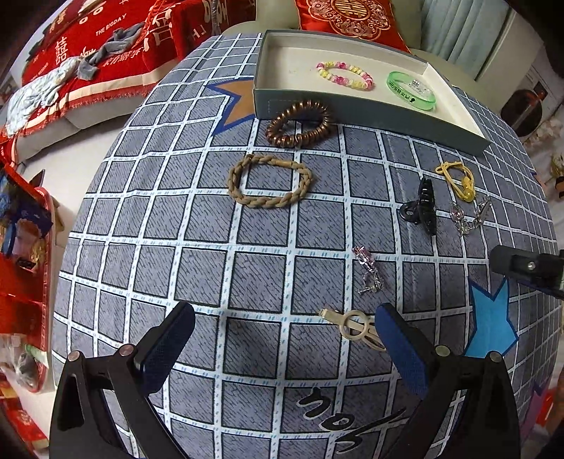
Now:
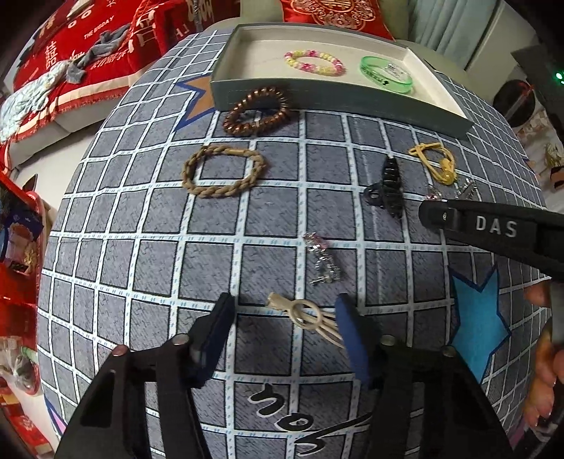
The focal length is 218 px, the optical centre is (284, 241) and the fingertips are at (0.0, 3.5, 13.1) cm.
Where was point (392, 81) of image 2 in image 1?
[417, 98]
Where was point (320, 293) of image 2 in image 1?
[366, 301]
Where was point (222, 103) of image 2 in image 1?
[263, 111]
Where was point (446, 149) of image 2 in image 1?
[466, 168]
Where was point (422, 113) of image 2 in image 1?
[446, 133]
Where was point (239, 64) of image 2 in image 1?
[272, 72]
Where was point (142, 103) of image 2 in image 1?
[171, 103]
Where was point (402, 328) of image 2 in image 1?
[431, 332]
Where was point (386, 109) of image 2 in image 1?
[415, 127]
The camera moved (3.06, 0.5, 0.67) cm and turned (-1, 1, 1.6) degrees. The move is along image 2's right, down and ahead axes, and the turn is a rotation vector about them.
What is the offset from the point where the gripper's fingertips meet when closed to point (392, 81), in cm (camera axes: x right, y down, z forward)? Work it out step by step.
Same point in image 1: (417, 98)
Lens distortion: too large to triangulate
Depth ≈ 18.3 cm
Right of the camera ≈ 12.9 cm
Down from the camera ≈ -19.0 cm
Offset = (right, down, depth) - fingertips = (12.9, -19.0, 18.3) - (0.0, 3.5, 13.1) = (12.9, -22.5, 5.2) cm
Between the fingers? no
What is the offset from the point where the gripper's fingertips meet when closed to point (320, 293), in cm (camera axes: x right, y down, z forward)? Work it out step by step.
Same point in image 1: (366, 301)
Lens distortion: too large to triangulate
Depth ≈ 12.8 cm
Right of the camera = (x - centre x) · depth / focal length = (320 - 284) · 12.8 / 218 = 2.1 cm
Down from the camera = (y - centre y) · depth / focal length = (293 - 241) · 12.8 / 218 = 3.1 cm
Offset = (right, down, depth) - fingertips = (2.1, 3.1, 12.8) - (0.0, 3.5, 13.1) = (2.1, -0.4, -0.3) cm
Between the fingers? maybe
